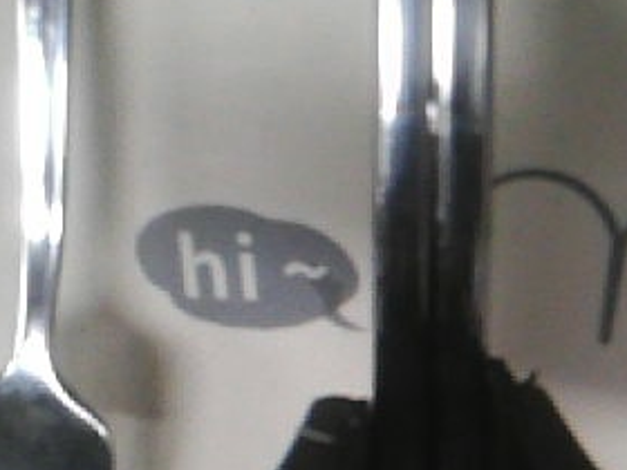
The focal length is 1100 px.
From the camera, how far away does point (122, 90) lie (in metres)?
0.150

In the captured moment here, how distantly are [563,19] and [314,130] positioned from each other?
3.6cm

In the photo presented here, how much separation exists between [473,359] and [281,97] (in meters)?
0.049

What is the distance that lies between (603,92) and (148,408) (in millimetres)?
81

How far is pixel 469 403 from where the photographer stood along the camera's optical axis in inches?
4.48

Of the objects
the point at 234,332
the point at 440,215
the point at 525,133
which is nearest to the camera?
the point at 440,215

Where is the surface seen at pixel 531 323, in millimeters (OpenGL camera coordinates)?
(29, -12, -147)

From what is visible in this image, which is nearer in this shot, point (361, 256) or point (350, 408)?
point (350, 408)

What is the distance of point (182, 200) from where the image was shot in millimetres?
154

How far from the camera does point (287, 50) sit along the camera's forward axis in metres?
0.143

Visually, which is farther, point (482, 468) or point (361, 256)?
point (361, 256)

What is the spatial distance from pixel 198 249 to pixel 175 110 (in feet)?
0.065

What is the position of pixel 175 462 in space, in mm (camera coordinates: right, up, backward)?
(-20, -34, -170)

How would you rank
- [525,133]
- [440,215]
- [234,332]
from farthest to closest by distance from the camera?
[234,332]
[525,133]
[440,215]

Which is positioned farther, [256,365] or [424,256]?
[256,365]

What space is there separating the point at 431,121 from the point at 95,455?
0.074 m

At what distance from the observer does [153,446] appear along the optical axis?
170 mm

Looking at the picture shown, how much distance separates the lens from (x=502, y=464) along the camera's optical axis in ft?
0.327

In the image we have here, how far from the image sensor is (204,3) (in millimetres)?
143

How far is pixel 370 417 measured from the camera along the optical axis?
109mm

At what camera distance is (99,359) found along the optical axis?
166 millimetres

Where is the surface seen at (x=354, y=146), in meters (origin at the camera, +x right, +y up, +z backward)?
(0.005, 0.012, -0.145)

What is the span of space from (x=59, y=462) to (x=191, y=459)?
0.021 m
